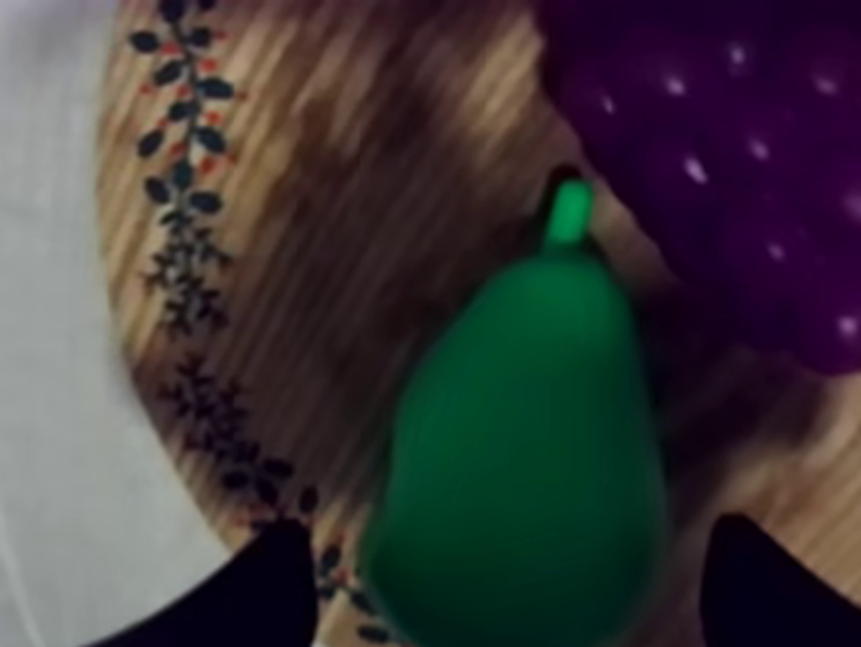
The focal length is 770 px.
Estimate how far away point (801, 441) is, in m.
0.171
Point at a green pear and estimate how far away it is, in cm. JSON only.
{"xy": [525, 482], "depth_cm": 12.2}
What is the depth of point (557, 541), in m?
0.123
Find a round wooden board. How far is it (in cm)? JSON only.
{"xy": [348, 215], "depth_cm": 15.7}
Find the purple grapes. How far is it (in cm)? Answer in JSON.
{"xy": [779, 176], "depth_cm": 10.5}
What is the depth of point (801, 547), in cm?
18.0
